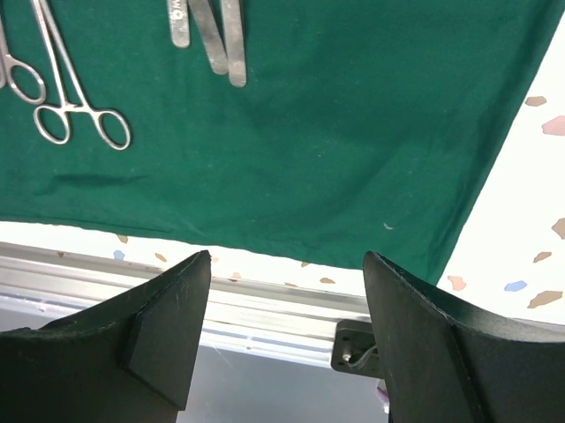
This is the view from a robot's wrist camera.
How far is the aluminium rail at (266,308) from me, looking through this camera? [inches] Digits only.
Answer: 12.9
depth of the spot at (203,137)
[inches] Digits only.
Answer: 9.0
Checking: how far is the spot at (529,25) from my camera right now? [inches] Digits only.
Answer: 6.3
Less than 1.1 inches from the camera: is that where the spot at (452,322) is? (yes/no)
Answer: no
Tell me how far into the scene the spot at (283,78) sits, measured from the camera. [inches] Digits only.
Answer: 7.8
What's the depth to the spot at (325,202)? [inches] Digits only.
Answer: 9.4
